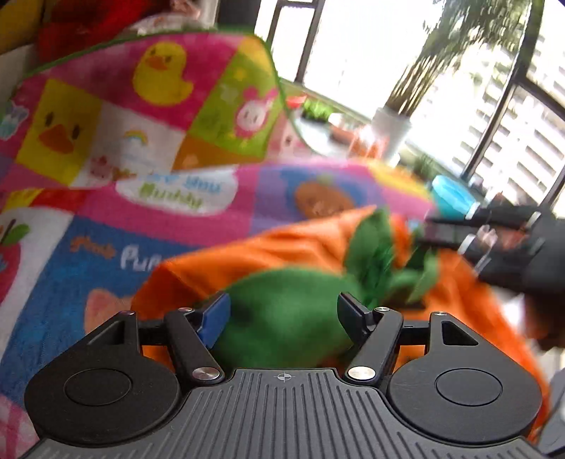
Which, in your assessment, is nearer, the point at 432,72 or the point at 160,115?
the point at 160,115

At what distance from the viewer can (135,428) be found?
38 mm

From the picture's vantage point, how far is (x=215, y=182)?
30.5cm

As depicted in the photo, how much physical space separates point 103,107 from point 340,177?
44.5cm

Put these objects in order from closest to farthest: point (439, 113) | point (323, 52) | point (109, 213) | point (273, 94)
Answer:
point (109, 213) < point (273, 94) < point (439, 113) < point (323, 52)

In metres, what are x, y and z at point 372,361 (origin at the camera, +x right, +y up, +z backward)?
(0.026, -0.036, -0.066)

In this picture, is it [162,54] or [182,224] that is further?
[162,54]

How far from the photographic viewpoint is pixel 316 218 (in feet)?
1.015

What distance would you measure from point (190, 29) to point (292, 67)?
2666mm

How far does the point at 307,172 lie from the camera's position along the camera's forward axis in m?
0.367

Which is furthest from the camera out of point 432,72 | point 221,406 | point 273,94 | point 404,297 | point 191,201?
point 432,72

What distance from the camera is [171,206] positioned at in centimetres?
26.3

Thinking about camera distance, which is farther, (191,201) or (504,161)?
(504,161)

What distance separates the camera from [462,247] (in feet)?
0.675

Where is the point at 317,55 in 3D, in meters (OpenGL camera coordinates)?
(0.359, 1.833, -2.264)

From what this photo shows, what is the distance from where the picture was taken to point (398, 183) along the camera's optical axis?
44.1 cm

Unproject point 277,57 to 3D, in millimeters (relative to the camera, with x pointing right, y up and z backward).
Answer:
(-59, 2074, -2626)

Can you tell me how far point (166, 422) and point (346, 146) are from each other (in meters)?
2.081

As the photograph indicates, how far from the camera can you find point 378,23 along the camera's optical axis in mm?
1673

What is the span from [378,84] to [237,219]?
233.8cm

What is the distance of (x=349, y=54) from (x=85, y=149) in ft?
8.096

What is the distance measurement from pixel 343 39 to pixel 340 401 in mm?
2776

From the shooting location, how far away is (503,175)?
4.677 ft
